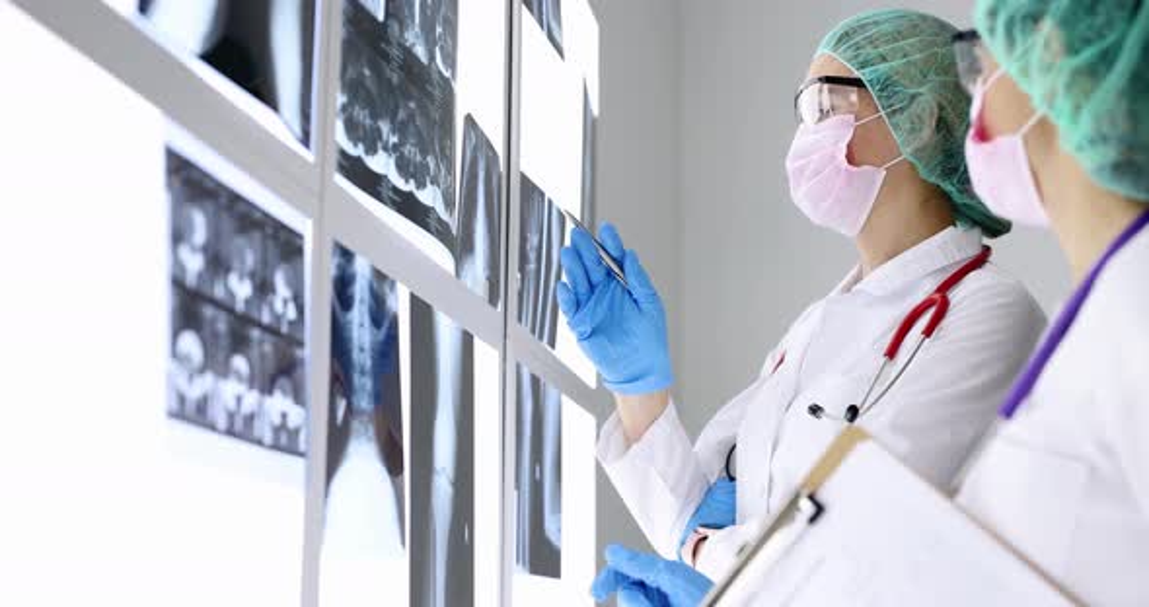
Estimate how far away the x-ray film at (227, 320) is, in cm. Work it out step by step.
Edges: (168, 148), (303, 453)
True size ~ 30.3 cm
Size in pixels = sqrt((303 - 168)**2 + (453 - 148)**2) = 334 px
Focal length ~ 1430 px
Distance = focal length * true size / size in pixels = 1430 * 30.3 / 334 = 129.7 cm
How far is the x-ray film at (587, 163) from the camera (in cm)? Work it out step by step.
Edges: (589, 91), (587, 223)
True size ~ 27.1 cm
Size in pixels = sqrt((589 - 587)**2 + (223 - 91)**2) = 132 px
Distance = focal length * true size / size in pixels = 1430 * 27.1 / 132 = 293.6 cm
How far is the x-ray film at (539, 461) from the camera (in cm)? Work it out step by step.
Edges: (539, 380), (538, 576)
True size ~ 33.8 cm
Size in pixels = sqrt((539 - 538)**2 + (576 - 380)**2) = 196 px
Distance = focal length * true size / size in pixels = 1430 * 33.8 / 196 = 246.6 cm
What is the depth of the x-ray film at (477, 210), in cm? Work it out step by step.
Edges: (480, 126), (477, 291)
True size ~ 24.5 cm
Size in pixels = sqrt((480 - 477)**2 + (291 - 126)**2) = 165 px
Distance = focal length * true size / size in pixels = 1430 * 24.5 / 165 = 212.3 cm
